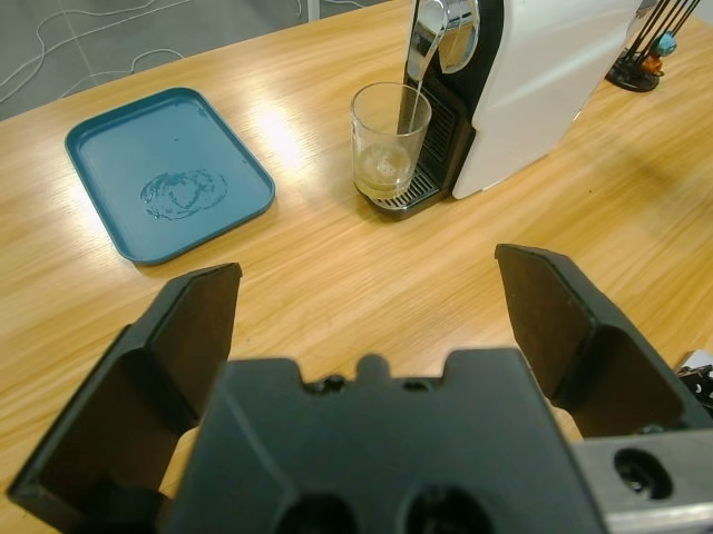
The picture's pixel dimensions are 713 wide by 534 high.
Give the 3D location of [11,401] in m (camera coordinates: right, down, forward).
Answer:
(-0.296, 0.095, 0.267)

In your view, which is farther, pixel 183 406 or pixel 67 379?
pixel 67 379

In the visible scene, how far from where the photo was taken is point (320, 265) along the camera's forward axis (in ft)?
1.13

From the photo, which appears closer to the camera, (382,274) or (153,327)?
(153,327)

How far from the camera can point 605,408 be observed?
7.4cm

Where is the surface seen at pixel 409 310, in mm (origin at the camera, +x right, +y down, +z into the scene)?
(45, 22, 329)

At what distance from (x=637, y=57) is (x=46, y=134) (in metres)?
0.86

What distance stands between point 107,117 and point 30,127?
0.338 feet

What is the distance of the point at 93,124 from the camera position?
0.40 m

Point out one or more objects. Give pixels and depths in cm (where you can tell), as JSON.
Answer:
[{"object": "coffee", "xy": [384, 179], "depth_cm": 33.4}, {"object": "chrome spout", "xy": [429, 45], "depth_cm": 24.6}, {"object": "drip grate", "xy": [414, 195], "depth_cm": 36.4}, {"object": "clear glass tumbler", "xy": [390, 141]}]

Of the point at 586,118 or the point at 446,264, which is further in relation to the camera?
the point at 586,118

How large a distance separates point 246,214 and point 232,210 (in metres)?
0.02

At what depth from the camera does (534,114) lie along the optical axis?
323mm

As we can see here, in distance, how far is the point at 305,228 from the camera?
363 millimetres

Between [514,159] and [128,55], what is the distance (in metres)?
2.13

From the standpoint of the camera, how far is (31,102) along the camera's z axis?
1.46 meters

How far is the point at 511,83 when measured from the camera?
0.27m

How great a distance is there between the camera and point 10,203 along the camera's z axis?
1.149ft
